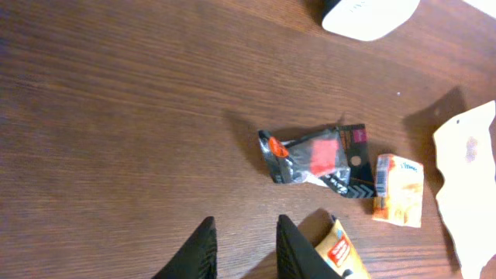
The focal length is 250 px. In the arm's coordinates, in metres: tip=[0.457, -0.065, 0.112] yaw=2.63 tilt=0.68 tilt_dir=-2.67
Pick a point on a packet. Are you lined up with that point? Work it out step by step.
Packet: at (400, 171)
Going straight down, the gripper lands at: (186, 193)
Error right in the image ≈ 0.222 m
Error up in the image ≈ 0.018 m
Image right, in the arm's axes = (cos(yaw), sin(yaw)) = (cos(2.63), sin(2.63)) = (-0.872, 0.490)
Image up, in the arm's axes = (-sin(yaw), cos(yaw)) = (-0.490, -0.872)
Move = error right * image right + error up * image up = 0.222 * (-0.872, 0.490) + 0.018 * (-0.490, -0.872) = (-0.202, 0.093) m
Goal = tip + move = (0.457, -0.065) + (-0.202, 0.093) = (0.255, 0.028) m
Distance to move = sqrt((-0.202)^2 + 0.093^2) = 0.222 m
Lined up (within 0.02 m)? 0.222 >= 0.02, so no
